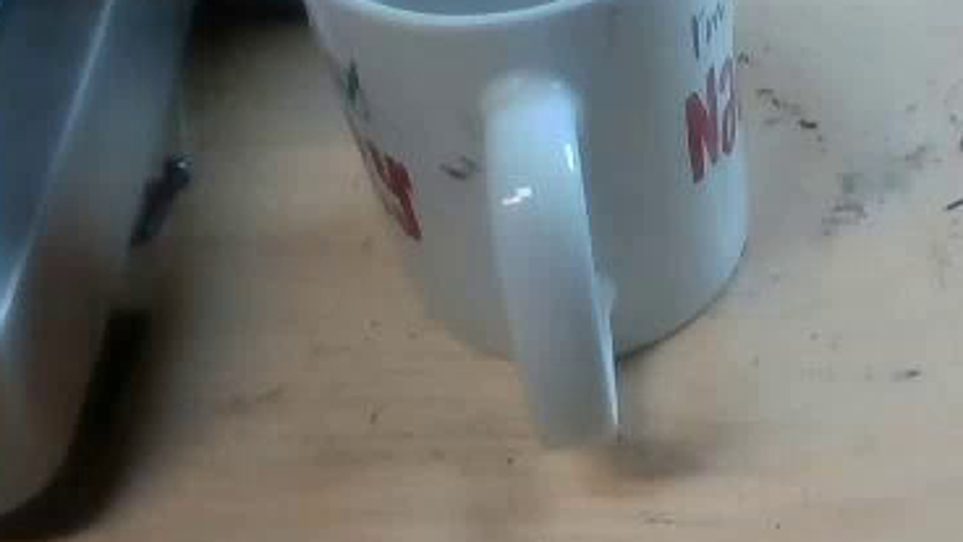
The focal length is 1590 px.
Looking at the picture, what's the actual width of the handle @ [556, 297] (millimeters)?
roughly 16 millimeters
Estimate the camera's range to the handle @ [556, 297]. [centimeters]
roughly 27.2 centimeters
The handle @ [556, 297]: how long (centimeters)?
roughly 6.7 centimeters
